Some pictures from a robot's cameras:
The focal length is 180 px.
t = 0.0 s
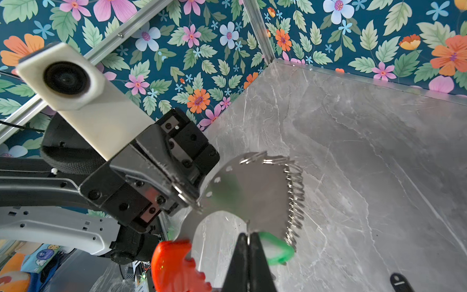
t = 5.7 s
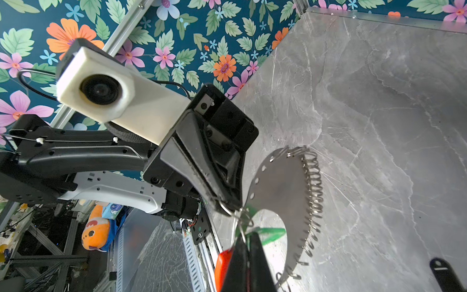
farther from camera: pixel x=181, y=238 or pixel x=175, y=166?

pixel x=181, y=238

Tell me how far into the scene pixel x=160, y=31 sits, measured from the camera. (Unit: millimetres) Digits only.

571

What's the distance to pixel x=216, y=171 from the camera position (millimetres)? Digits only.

121

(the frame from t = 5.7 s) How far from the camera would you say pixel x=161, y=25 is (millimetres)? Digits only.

562

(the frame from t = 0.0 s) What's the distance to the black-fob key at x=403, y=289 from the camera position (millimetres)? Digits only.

255

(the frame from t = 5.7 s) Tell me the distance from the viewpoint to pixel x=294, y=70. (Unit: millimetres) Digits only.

562

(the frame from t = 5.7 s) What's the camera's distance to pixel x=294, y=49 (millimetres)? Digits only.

600

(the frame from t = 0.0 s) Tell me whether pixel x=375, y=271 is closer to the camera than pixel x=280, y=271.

yes

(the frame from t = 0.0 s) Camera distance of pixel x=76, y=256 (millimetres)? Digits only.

707

